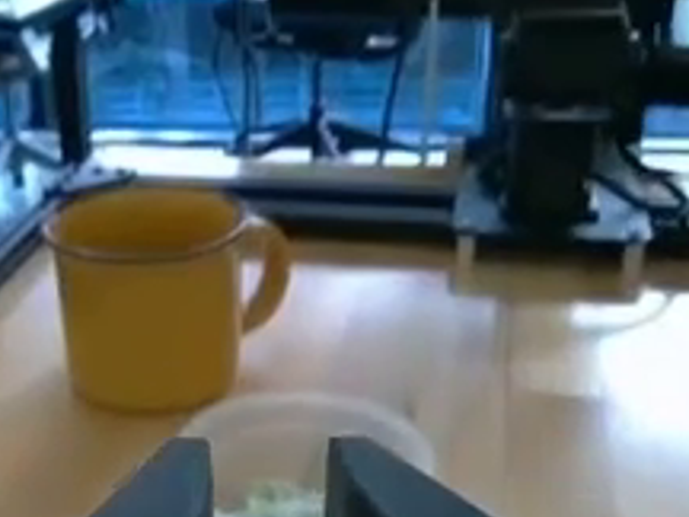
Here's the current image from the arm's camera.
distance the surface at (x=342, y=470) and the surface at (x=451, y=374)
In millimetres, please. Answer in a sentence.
A straight line from the surface at (x=342, y=470) to the surface at (x=451, y=374) would be 498 mm long.

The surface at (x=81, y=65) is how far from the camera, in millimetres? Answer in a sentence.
In this image, the depth of the surface at (x=81, y=65) is roughly 2570 mm.

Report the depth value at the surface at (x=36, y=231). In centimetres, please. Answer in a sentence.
Measured from the camera, the surface at (x=36, y=231) is 74.0 cm away.

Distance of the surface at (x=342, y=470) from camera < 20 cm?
yes

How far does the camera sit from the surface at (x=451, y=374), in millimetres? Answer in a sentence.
The surface at (x=451, y=374) has a depth from the camera of 591 mm.

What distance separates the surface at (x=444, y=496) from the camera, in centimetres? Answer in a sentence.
Measured from the camera, the surface at (x=444, y=496) is 9.2 cm away.

